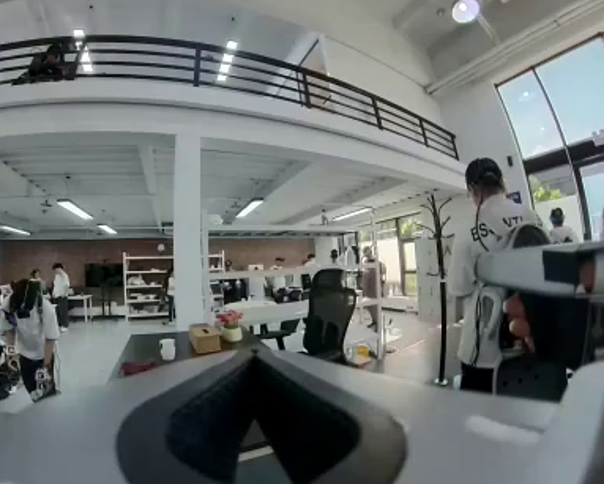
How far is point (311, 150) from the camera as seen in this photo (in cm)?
227.0

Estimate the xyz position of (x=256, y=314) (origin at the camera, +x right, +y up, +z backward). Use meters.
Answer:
(-0.419, -0.693, -2.167)

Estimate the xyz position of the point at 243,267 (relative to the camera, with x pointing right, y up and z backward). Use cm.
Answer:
(-134.3, -59.4, -536.8)

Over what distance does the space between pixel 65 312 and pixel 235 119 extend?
559.0 centimetres

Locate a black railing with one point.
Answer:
[227, 71]

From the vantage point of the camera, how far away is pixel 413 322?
4.458m

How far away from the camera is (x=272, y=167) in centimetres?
312.9

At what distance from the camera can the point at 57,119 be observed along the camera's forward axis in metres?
1.099

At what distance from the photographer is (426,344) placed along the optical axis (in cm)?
307.2

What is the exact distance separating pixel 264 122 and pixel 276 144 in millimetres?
243

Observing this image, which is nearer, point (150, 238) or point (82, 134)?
point (82, 134)

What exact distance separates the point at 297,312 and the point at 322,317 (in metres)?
0.468

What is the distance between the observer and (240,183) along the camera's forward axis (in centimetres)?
357.4

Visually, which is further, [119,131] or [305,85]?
[305,85]

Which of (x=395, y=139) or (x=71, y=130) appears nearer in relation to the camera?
(x=71, y=130)

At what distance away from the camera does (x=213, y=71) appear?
6.560 feet

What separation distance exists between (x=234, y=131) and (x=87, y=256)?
5.333 metres

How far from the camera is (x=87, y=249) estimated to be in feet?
14.087
